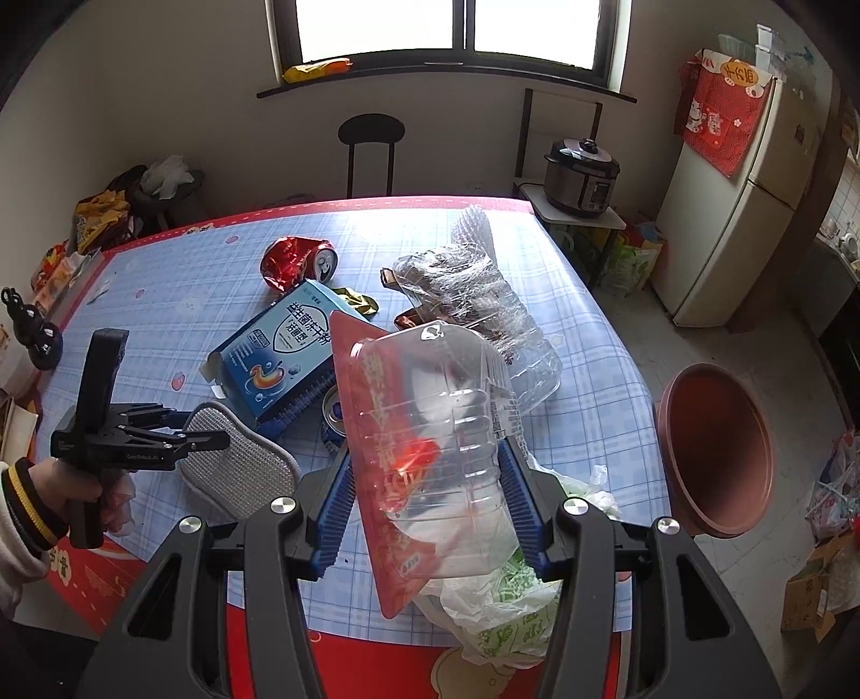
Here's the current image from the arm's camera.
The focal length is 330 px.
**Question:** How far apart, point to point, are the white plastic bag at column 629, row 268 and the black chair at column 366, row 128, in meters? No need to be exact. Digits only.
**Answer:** 1.27

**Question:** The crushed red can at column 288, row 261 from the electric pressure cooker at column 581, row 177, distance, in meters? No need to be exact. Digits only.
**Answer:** 1.02

